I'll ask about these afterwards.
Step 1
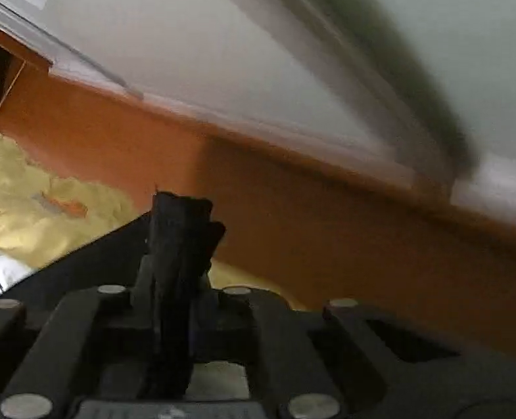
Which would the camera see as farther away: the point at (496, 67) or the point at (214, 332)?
The point at (496, 67)
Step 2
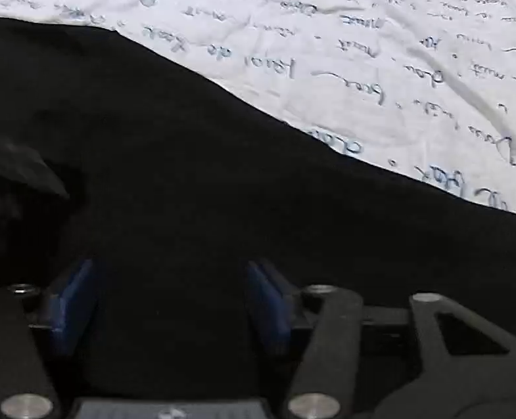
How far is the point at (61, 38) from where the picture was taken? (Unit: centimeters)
26.9cm
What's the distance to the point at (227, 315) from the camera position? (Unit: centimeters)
17.0cm
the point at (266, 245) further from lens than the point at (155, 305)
Yes
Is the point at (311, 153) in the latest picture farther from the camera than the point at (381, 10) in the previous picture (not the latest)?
No
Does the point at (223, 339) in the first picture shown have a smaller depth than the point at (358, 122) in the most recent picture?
Yes
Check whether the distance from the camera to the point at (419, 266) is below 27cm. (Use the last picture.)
Yes
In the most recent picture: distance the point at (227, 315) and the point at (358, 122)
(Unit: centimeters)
15.8cm
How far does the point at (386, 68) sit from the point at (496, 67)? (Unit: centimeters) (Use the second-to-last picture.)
12.1cm
